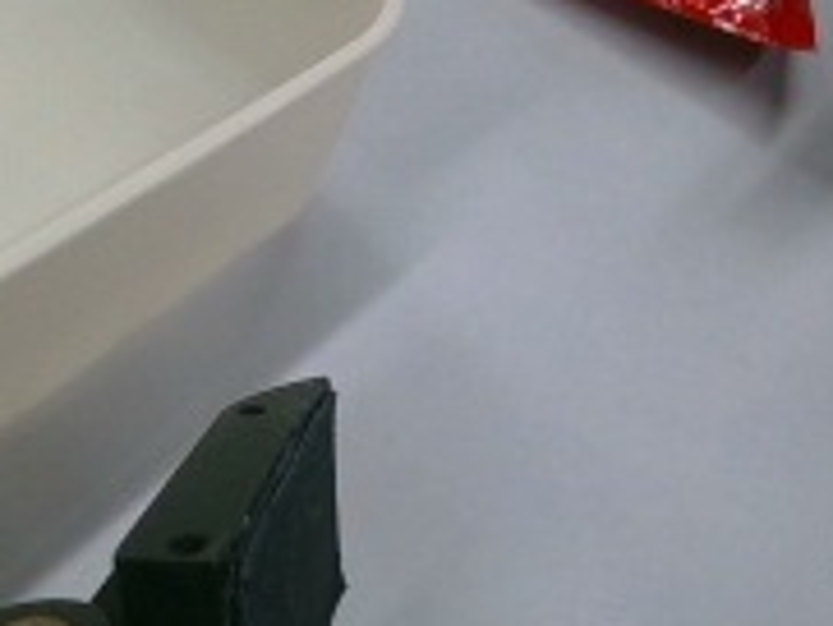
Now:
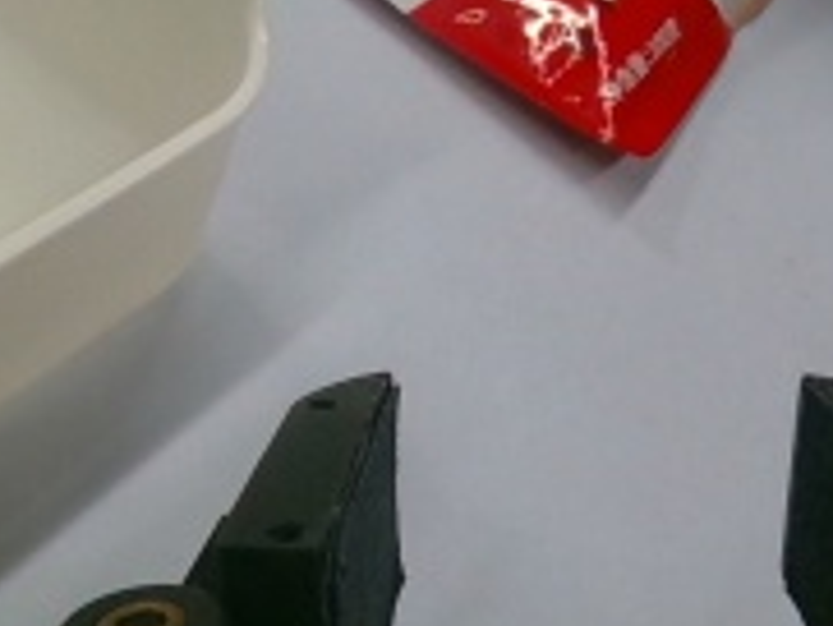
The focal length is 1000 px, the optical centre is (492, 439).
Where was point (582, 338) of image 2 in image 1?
[676, 279]
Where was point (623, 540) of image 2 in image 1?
[726, 471]
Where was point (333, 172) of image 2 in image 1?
[433, 118]
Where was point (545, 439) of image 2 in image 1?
[647, 374]
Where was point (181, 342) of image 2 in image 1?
[300, 276]
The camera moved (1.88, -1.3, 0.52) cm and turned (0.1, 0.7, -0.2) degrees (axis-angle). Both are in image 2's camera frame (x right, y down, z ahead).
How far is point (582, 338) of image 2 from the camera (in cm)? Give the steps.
Match in image 1: (676, 279)
Lens distortion: small
Corrected for the turn = (676, 279) rotated by (-0.1, -0.7, 0.2) degrees = (664, 282)
Parallax in x = 664 − 582 = 82 px
Pixels from centre = 664 − 492 = 172 px
Depth = (focal length × move right − pixels from centre × move ahead) ÷ parallax = (1000 × 1.88 − 172 × 0.52) ÷ 82 = (1880 − 89.44) ÷ 82 = 1790.56 ÷ 82 = 21.8 cm
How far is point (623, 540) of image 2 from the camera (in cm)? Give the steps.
Match in image 1: (726, 471)
Lens distortion: small
Corrected for the turn = (726, 471) rotated by (-0.1, -0.7, 0.2) degrees = (713, 473)
Parallax in x = 713 − 623 = 90 px
Pixels from centre = 713 − 492 = 221 px
Depth = (focal length × move right − pixels from centre × move ahead) ÷ parallax = (1000 × 1.88 − 221 × 0.52) ÷ 90 = (1880 − 114.92) ÷ 90 = 1765.08 ÷ 90 = 19.6 cm
